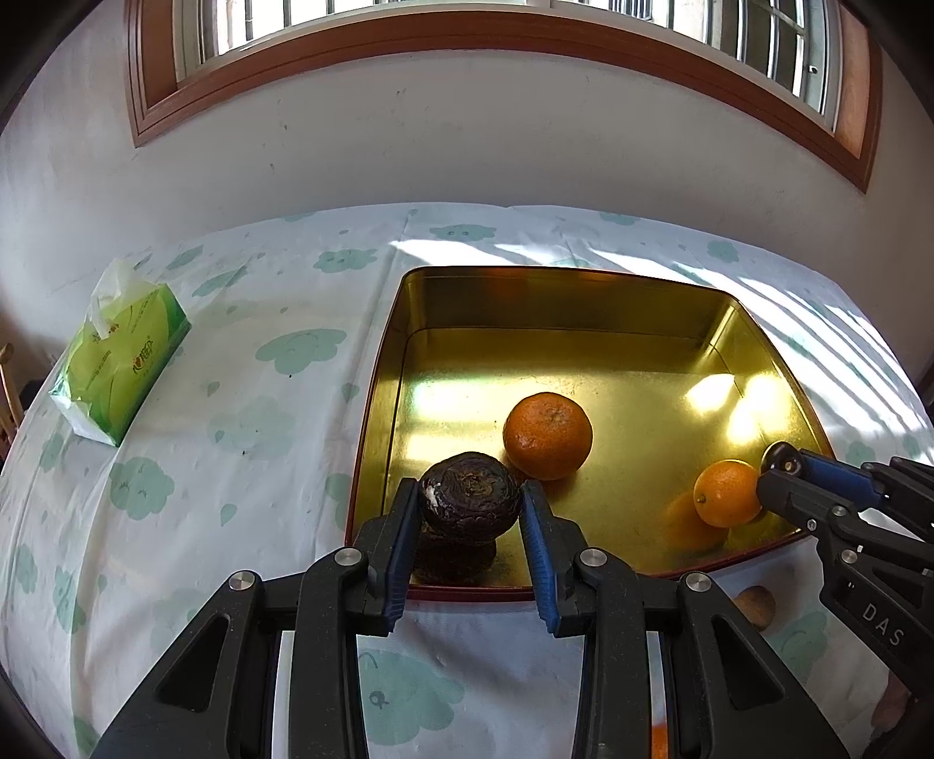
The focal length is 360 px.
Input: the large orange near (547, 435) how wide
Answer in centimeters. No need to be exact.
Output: 4
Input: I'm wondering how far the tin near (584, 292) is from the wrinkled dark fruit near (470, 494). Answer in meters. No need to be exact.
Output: 0.17
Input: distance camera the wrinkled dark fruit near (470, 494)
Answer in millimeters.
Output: 106
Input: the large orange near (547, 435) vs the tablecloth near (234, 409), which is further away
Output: tablecloth
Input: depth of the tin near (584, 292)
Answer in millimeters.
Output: 219
